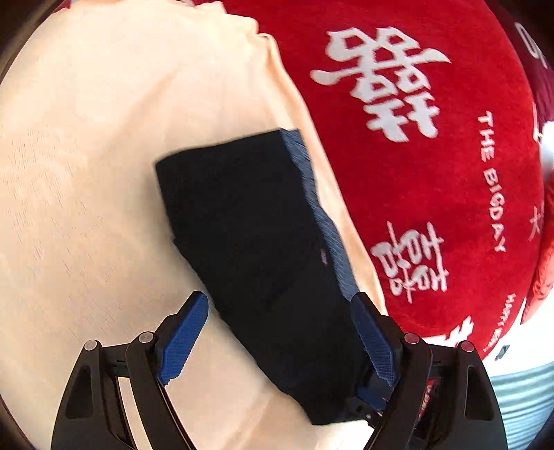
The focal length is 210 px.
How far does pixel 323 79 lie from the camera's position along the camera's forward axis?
0.769 ft

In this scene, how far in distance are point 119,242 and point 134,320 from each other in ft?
0.154

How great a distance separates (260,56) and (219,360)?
0.350 m

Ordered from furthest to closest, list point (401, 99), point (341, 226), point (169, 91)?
point (341, 226), point (401, 99), point (169, 91)

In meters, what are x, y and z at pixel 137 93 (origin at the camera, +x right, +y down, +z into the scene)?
(-0.104, -0.106, 0.105)

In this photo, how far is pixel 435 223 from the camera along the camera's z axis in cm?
31.4

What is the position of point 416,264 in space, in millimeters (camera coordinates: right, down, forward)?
(261, 54, 342)

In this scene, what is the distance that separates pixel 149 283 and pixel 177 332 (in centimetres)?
5.4

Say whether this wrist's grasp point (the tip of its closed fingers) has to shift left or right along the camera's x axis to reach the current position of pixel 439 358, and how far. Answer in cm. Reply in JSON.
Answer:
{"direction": "right", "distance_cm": 6.0}

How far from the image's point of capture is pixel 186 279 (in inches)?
5.14

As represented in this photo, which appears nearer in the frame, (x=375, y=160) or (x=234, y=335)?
(x=234, y=335)

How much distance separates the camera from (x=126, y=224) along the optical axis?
0.337ft

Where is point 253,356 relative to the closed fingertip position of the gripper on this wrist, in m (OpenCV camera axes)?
(-0.020, 0.066, 0.029)

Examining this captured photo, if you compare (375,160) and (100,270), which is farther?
(375,160)

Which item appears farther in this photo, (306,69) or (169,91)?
(306,69)

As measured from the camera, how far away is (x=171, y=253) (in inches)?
4.92

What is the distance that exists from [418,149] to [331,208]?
173 mm

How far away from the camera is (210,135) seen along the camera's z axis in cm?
15.8

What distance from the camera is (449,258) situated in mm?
321

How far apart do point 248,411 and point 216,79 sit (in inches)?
12.69

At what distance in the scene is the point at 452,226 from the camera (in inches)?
12.00

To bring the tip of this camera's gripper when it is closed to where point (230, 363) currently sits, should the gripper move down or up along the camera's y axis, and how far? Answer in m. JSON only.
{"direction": "down", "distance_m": 0.066}

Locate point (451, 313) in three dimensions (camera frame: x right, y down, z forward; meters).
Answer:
(0.418, 0.187, 0.365)

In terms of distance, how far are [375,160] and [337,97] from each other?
109mm

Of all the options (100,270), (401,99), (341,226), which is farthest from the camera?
(341,226)

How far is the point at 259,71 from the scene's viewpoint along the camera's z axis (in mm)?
219

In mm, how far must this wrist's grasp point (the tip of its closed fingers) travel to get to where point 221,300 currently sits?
43
